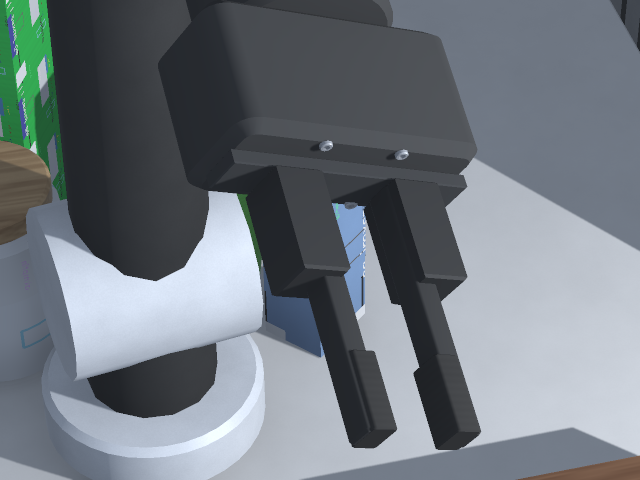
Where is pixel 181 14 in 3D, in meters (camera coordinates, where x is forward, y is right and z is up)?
(1.035, -0.064, 0.105)

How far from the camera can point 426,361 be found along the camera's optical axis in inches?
31.03

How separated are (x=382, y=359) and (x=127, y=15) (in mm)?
346

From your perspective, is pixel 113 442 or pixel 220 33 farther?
pixel 113 442

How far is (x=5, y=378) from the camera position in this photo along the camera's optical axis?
1271mm

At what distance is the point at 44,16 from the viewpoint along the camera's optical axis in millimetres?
1284

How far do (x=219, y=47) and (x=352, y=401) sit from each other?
0.136m

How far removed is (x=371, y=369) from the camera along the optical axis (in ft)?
2.504

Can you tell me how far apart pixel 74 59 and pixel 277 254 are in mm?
295

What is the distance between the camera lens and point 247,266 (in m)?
1.154

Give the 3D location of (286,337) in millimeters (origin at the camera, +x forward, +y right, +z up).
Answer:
(1300, -20, -57)

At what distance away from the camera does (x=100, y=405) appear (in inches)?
47.95

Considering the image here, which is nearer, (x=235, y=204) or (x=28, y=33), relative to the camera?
(x=235, y=204)

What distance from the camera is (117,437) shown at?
1.200 metres

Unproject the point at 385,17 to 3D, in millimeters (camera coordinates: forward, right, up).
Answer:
(842, 25, 84)

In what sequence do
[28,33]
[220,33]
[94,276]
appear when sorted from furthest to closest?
[28,33], [94,276], [220,33]

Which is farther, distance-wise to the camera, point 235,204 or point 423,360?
point 235,204

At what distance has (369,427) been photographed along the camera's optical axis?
2.463 feet

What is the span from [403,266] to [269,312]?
49.3cm

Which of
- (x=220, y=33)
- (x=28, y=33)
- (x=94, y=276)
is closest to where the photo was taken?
(x=220, y=33)

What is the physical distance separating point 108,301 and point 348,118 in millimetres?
362

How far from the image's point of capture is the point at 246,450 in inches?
48.53

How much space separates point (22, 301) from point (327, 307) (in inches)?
19.44
